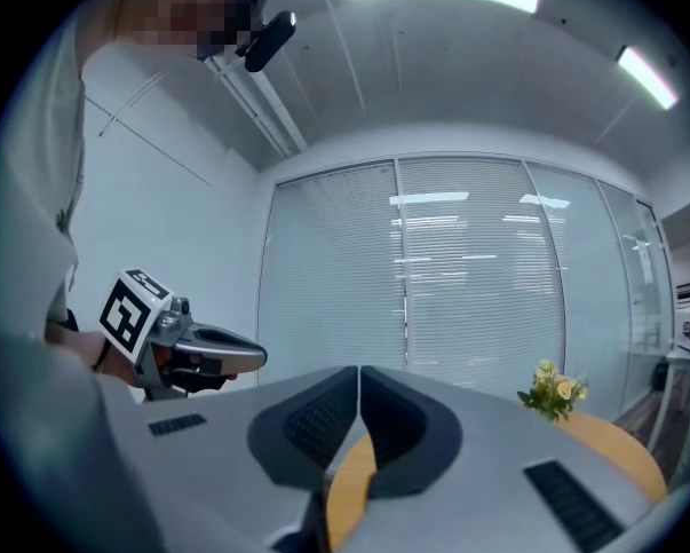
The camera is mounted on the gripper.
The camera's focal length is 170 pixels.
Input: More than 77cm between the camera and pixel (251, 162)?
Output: Yep.
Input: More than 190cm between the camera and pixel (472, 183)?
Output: Nope.
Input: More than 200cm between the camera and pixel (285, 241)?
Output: Nope.
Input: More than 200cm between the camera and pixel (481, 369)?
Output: Nope.
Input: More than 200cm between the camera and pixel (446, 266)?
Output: Nope.
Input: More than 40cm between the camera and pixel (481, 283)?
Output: Yep.
